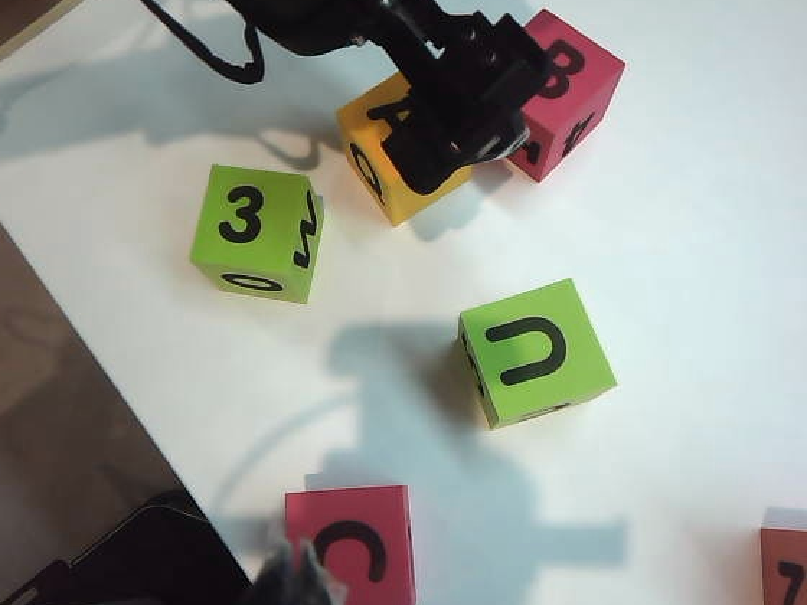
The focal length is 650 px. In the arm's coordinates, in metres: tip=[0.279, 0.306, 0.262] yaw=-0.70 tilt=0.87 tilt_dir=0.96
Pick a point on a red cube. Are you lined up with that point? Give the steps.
Red cube: at (562, 114)
Going straight down, the gripper lands at: (383, 538)
Error right in the image ≈ 0.084 m
Error up in the image ≈ 0.192 m
Image right, in the arm's axes = (cos(yaw), sin(yaw)) = (cos(-0.70), sin(-0.70)) = (0.765, -0.644)
Image up, in the arm's axes = (-sin(yaw), cos(yaw)) = (0.644, 0.765)
Move = error right * image right + error up * image up = 0.084 * (0.765, -0.644) + 0.192 * (0.644, 0.765) = (0.188, 0.093) m
Target = tip + move = (0.279, 0.306) + (0.188, 0.093) = (0.467, 0.399) m
Length of the move = sqrt(0.188^2 + 0.093^2) = 0.210 m
Lined up (within 0.02 m)? 0.210 >= 0.02, so no
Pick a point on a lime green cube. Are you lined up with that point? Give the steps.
Lime green cube: at (536, 356)
Going straight down, the gripper lands at: (383, 538)
Error right in the image ≈ 0.066 m
Error up in the image ≈ 0.077 m
Image right, in the arm's axes = (cos(yaw), sin(yaw)) = (cos(-0.70), sin(-0.70)) = (0.765, -0.644)
Image up, in the arm's axes = (-sin(yaw), cos(yaw)) = (0.644, 0.765)
Move = error right * image right + error up * image up = 0.066 * (0.765, -0.644) + 0.077 * (0.644, 0.765) = (0.100, 0.016) m
Target = tip + move = (0.279, 0.306) + (0.100, 0.016) = (0.379, 0.322) m
Length of the move = sqrt(0.100^2 + 0.016^2) = 0.101 m
Lined up (within 0.02 m)? 0.101 >= 0.02, so no
